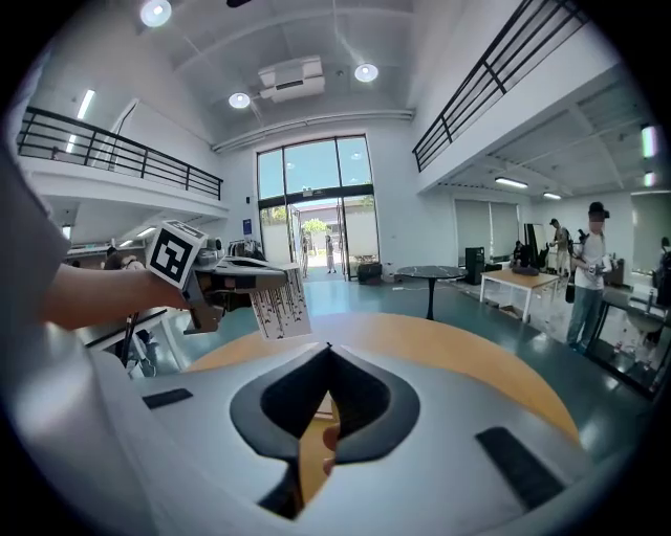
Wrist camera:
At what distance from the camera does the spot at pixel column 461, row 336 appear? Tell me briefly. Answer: Somewhere near 1.2ft.
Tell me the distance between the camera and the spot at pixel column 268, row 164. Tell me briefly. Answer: 13.3ft from the camera.
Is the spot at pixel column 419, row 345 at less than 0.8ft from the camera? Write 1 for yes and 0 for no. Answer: 0
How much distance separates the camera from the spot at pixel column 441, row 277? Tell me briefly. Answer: 4.1ft.
